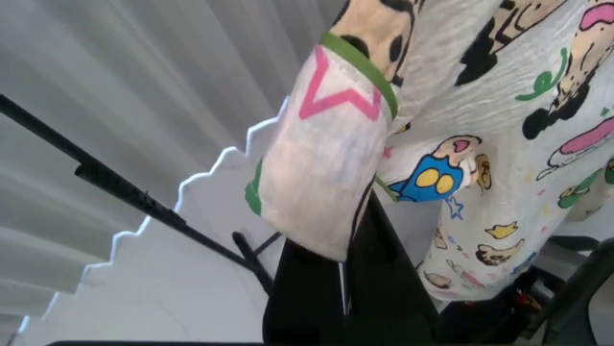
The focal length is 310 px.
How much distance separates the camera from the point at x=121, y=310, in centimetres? roughly 121.7 cm
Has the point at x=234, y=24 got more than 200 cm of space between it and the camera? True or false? false
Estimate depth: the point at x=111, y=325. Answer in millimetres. roughly 1197 mm
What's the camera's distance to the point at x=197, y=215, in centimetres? roughly 135.0 cm
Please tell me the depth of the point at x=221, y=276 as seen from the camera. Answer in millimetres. roughly 1168 mm
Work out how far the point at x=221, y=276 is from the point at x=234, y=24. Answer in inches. roughly 36.7 in
